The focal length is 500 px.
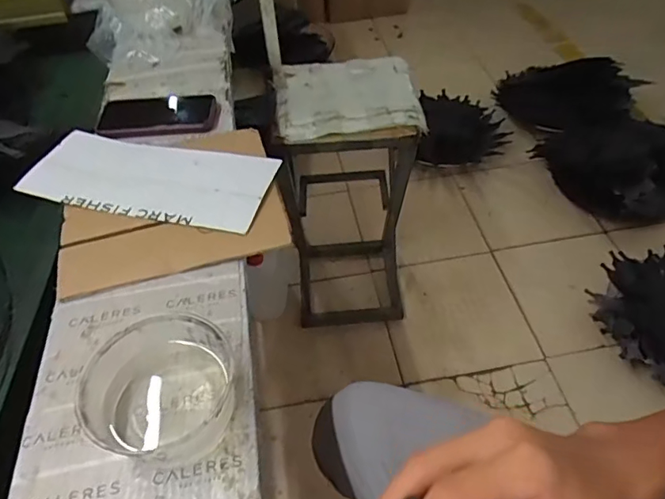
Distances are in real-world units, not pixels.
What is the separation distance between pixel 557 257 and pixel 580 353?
0.348 metres

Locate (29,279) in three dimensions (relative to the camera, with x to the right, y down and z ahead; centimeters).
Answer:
(-35.0, 3.4, 58.5)

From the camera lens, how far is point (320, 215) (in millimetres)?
1859

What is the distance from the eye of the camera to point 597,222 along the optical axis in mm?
1670

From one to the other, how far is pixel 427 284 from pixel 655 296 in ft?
2.064

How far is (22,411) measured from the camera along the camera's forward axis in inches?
17.84

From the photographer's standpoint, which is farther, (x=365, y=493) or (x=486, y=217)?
(x=486, y=217)

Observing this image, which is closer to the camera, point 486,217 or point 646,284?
point 646,284

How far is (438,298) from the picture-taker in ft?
5.050

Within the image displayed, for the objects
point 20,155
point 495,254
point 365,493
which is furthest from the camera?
point 495,254

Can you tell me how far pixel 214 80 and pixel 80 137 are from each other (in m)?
0.226

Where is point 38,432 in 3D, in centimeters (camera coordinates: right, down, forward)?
(-25.1, 15.7, 43.3)

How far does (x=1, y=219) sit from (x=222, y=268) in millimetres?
307

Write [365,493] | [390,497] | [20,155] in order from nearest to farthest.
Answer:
1. [390,497]
2. [365,493]
3. [20,155]

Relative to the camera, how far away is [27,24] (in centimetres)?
102.7

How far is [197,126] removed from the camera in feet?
2.322

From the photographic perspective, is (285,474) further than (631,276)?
No

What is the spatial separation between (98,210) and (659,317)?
1390 millimetres

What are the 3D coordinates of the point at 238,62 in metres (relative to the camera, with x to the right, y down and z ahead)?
(-0.395, -0.789, 2.123)

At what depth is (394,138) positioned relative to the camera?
100.6 cm

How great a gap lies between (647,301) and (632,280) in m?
0.075

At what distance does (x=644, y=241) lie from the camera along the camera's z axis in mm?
1578

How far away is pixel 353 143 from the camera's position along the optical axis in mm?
1014
